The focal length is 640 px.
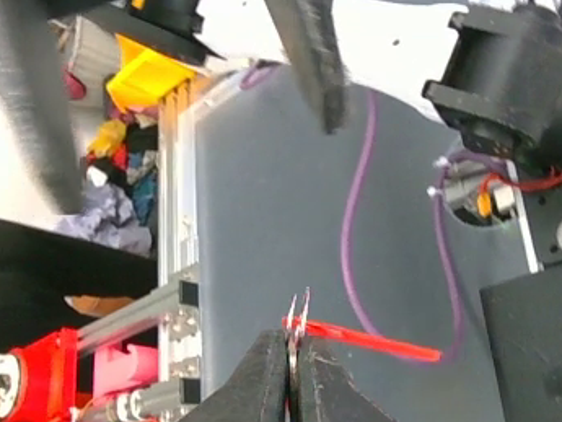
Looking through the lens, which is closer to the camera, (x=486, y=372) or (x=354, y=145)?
(x=486, y=372)

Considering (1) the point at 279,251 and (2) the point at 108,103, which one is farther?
(2) the point at 108,103

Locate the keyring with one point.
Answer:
(297, 320)

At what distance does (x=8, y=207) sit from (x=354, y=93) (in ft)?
6.422

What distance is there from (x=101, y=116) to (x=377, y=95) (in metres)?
2.230

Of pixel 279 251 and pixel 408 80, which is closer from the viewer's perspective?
pixel 408 80

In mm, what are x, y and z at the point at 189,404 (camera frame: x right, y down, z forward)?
(-104, 221, 718)

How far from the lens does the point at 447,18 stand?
41.7 centimetres

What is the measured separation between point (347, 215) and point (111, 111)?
2175 mm

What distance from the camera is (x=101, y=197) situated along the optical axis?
7.683ft

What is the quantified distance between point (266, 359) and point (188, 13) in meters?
0.414

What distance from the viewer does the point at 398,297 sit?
565 mm

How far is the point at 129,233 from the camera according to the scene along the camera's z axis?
2.291 m

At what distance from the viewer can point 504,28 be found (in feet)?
1.297

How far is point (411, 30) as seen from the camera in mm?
427

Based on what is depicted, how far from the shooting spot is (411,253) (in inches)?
22.39

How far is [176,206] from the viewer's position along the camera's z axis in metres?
0.877

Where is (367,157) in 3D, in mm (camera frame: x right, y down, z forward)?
(86, -53, 641)
